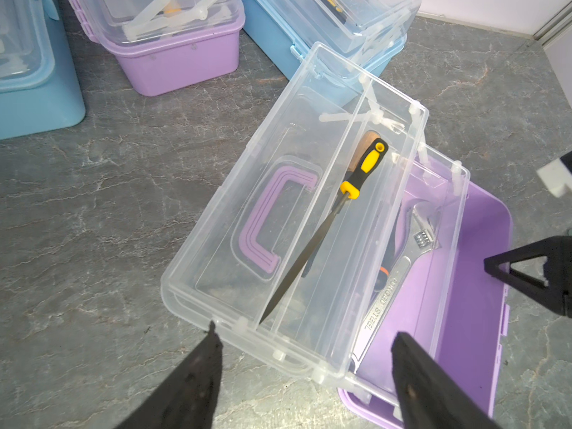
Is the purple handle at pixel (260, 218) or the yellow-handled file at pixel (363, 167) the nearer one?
The yellow-handled file is closest.

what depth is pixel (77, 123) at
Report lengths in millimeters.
Maybe 289 mm.

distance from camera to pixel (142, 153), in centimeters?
Around 29.9 cm.

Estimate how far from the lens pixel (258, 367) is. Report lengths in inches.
Approximately 10.2 in.

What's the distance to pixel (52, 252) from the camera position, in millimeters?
It's 257 mm away.

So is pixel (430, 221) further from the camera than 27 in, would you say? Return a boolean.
false

